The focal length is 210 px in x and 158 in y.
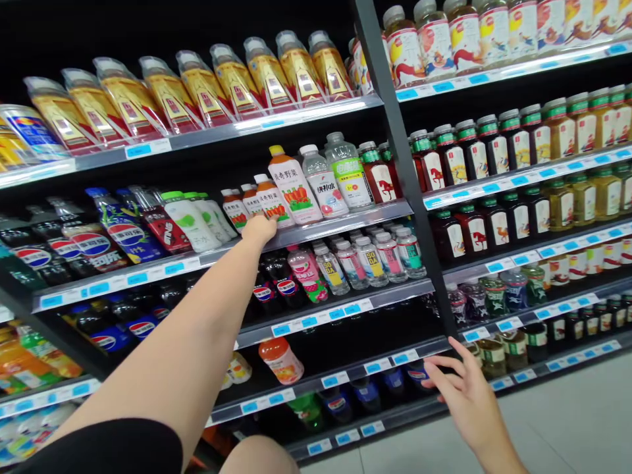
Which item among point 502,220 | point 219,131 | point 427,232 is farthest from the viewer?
point 502,220

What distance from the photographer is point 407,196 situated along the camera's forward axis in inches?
18.27

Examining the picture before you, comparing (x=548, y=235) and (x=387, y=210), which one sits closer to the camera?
(x=387, y=210)

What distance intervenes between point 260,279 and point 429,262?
46.3 cm

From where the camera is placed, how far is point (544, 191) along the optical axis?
0.589 metres

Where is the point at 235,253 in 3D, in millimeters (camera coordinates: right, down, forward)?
(-124, 33, 349)

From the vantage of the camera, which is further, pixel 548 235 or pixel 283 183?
pixel 548 235

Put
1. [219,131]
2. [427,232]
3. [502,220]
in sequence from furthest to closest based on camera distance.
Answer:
[502,220] > [427,232] > [219,131]

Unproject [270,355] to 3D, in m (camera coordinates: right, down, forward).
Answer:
(-0.128, 0.462, 0.648)

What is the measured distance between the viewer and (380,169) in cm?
49.1

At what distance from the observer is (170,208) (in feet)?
1.644

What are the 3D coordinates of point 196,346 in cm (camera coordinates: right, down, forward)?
(-11.1, 13.7, 21.6)

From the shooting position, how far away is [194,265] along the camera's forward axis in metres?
0.506

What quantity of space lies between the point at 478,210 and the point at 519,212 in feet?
0.445

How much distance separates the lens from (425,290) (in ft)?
1.795

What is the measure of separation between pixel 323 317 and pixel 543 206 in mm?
784

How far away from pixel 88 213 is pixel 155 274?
0.234 m

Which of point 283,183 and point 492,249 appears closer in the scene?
point 283,183

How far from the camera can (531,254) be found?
1.767 feet

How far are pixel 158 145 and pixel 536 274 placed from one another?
1.088 m

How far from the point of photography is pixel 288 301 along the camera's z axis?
2.036ft

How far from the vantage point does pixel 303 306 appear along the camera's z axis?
2.056ft

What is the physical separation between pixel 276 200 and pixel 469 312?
30.07 inches
